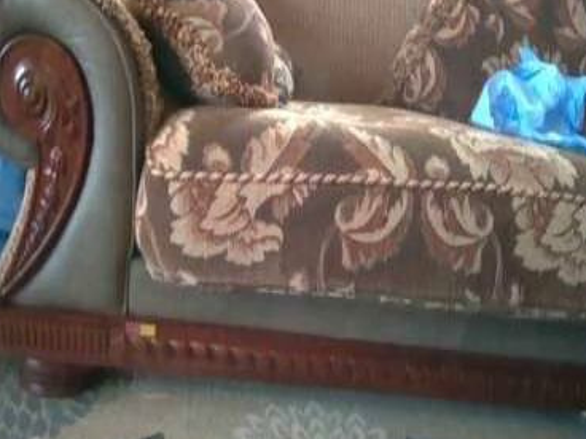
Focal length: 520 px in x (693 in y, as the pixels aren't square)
Prompt: If I'm looking through this camera, how far away is pixel 26,140 in centimetres? Roughly is fine. Just the number.
Response: 86

Prompt: Identify whichever of pixel 577,406 and pixel 48,150 lies farther from the camera.
Response: pixel 577,406

Prompt: Give me the depth of pixel 492,233. Answer in centimetres. Roughly is fine. Just the number.
Response: 94

Prompt: Check whether pixel 300,88 lies at a greater depth than pixel 24,299. Answer yes or no.
Response: Yes

Prompt: Depth reading at pixel 314,309 in centimetres? Roughly is fine. Just the number.
Response: 101

